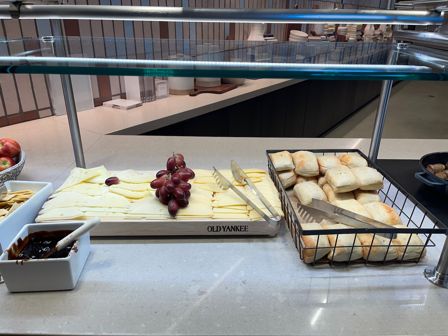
the bunch of red grapes observed depth	98.6 cm
the pile of bread rolls distance to camera	105.5 cm
the bunch of red grapes breadth	8.7 cm
